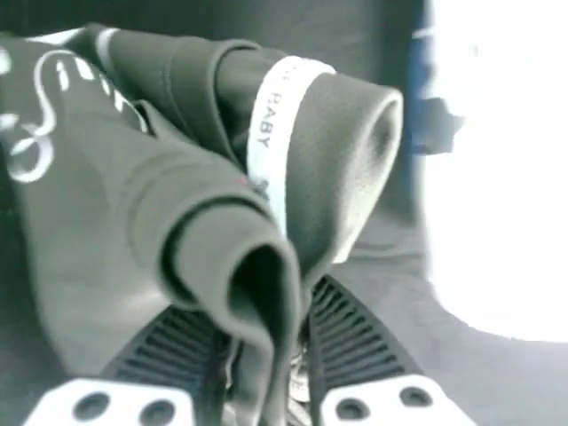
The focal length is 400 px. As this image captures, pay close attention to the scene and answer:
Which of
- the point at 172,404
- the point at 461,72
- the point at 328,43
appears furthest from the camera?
the point at 328,43

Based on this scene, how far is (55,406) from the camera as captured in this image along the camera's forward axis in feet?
0.237

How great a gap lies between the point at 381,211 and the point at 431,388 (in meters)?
0.129

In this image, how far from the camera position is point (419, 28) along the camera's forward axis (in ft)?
0.575

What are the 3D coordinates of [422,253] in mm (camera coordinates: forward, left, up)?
(207, -74, -23)

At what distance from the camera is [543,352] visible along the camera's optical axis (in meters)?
0.223

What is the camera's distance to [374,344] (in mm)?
90

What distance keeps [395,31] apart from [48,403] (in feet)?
0.584

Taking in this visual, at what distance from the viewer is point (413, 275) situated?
0.211 metres

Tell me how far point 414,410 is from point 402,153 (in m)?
0.137

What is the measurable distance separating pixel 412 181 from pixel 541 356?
0.128 m

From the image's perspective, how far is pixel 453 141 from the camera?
0.149m

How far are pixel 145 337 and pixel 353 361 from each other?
0.047 m

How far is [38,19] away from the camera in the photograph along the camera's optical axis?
18.0cm

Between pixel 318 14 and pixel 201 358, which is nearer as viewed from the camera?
pixel 201 358

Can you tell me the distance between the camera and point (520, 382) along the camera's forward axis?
0.229 meters

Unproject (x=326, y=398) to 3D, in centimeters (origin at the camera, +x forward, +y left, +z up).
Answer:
(7.5, -0.9, -3.5)

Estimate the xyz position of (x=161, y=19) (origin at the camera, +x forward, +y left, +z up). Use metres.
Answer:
(0.178, 0.052, 0.083)

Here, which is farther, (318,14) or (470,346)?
(470,346)

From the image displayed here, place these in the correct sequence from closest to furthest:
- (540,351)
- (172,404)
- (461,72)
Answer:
(172,404), (461,72), (540,351)

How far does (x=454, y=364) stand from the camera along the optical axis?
22.7 centimetres

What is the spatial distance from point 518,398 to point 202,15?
26.6 cm

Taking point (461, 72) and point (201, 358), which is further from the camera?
point (461, 72)
